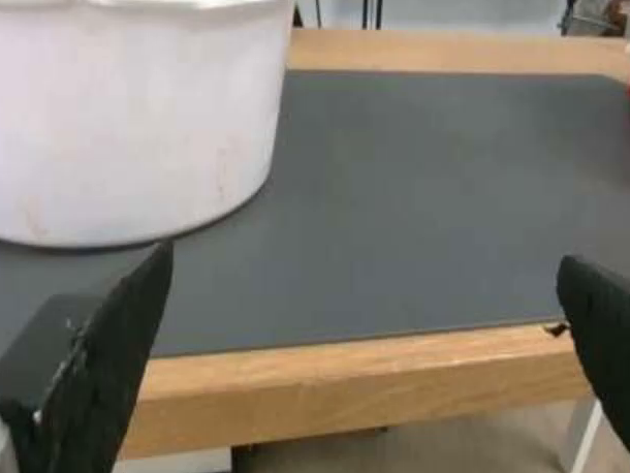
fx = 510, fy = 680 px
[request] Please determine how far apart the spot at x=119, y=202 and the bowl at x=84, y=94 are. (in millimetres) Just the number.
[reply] 44
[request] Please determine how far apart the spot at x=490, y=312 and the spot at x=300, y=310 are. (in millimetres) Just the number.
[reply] 93
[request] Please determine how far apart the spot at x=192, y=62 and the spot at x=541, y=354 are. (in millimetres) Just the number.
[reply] 190
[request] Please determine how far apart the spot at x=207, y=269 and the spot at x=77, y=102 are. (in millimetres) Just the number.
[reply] 82
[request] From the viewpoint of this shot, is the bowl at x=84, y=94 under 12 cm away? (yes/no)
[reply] No
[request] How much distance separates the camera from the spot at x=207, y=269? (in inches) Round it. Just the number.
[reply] 10
